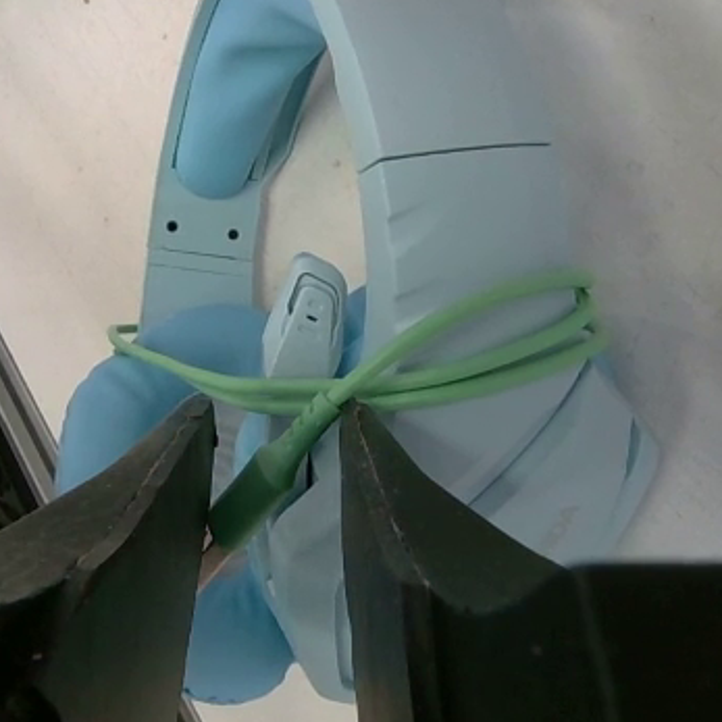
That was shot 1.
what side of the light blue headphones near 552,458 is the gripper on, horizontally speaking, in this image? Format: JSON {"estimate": "left"}
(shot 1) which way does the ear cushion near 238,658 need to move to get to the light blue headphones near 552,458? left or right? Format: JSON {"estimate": "right"}
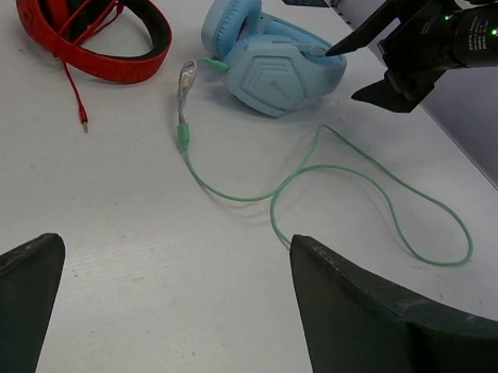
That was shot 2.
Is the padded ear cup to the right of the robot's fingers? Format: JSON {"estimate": true}
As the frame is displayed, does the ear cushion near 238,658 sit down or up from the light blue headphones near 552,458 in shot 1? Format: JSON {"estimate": "down"}
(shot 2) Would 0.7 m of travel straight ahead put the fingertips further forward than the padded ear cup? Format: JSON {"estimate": true}
